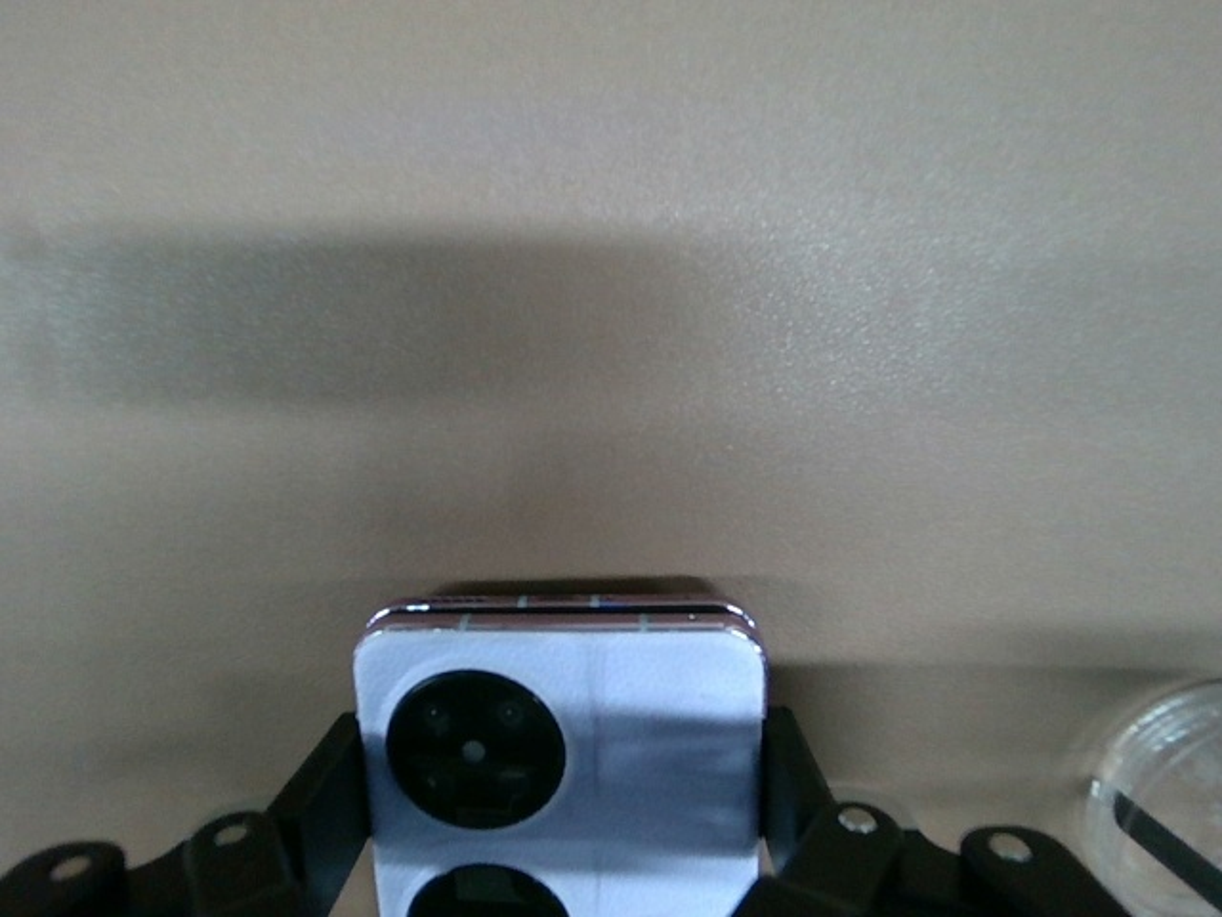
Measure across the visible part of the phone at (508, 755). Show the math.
Actual span ≈ 7.3 cm
Edge pixels: (365, 755), (758, 755)
Apparent span = 758 - 365 = 393 px
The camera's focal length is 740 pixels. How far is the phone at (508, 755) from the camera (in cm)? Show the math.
Distance from the camera = focal length · actual span / apparent span = 740 · 7.3 / 393 = 13.7 cm
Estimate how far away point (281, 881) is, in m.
0.093
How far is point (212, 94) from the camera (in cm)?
13.2
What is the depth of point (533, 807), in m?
0.137
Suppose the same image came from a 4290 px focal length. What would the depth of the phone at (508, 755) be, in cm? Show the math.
Distance from the camera = focal length · actual span / apparent span = 4290 · 7.3 / 393 = 79.7 cm
